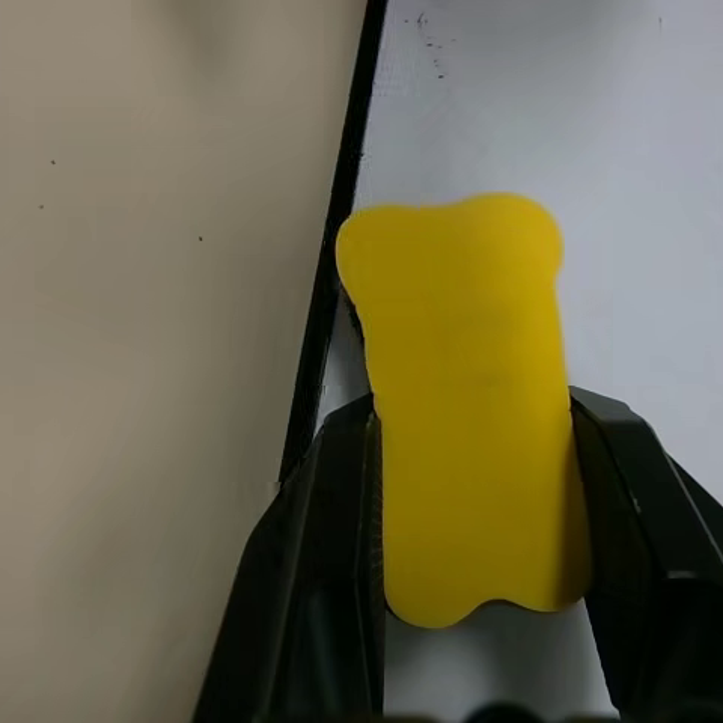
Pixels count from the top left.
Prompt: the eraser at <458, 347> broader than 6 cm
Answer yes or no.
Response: No.

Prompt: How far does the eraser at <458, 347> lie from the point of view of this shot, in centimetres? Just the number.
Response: 8.7

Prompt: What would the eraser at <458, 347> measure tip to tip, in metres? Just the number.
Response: 0.060

